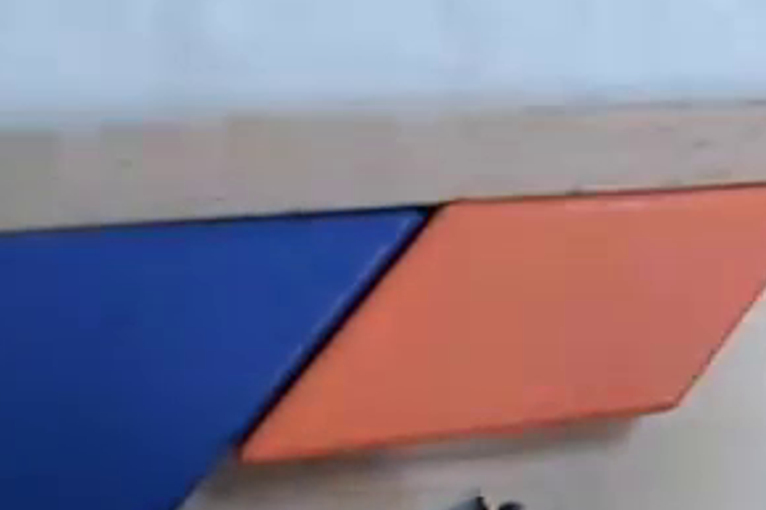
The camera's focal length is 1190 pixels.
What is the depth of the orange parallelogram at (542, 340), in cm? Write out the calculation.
Real size ~ 2.6 cm
Endpoints: (524, 198), (553, 426)
Size in the image = sqrt((553 - 524)**2 + (426 - 198)**2) = 230 px
Depth = focal length * real size / size in the image = 1190 * 2.6 / 230 = 13.5 cm
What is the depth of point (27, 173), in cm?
11.9
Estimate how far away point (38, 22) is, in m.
0.13
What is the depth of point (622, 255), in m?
0.14
